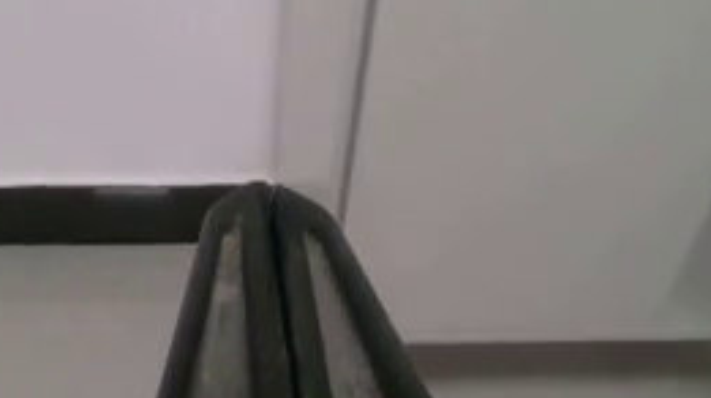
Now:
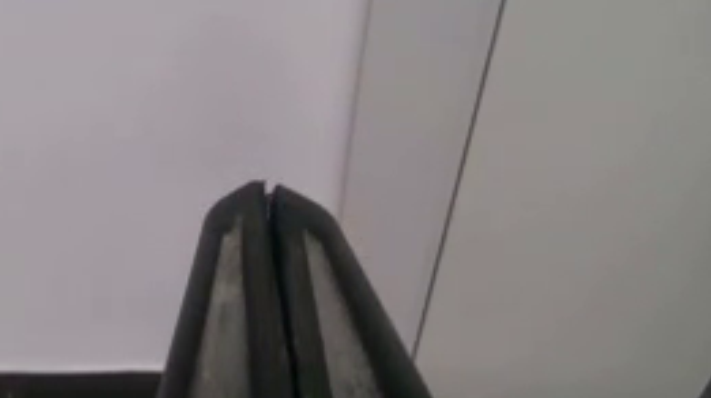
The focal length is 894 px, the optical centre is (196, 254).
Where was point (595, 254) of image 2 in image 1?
out of view
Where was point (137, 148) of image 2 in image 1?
out of view
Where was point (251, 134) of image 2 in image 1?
out of view
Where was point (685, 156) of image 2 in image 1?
out of view
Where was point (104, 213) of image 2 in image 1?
out of view
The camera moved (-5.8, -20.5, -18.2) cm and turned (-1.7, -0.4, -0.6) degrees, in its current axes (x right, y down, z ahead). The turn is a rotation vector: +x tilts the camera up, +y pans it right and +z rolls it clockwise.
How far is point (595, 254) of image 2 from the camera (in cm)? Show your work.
Match in image 1: out of view, so can't triangulate
Estimated depth ≈ 52.3 cm
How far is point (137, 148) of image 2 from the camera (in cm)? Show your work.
Match in image 1: out of view, so can't triangulate
Estimated depth ≈ 75.8 cm
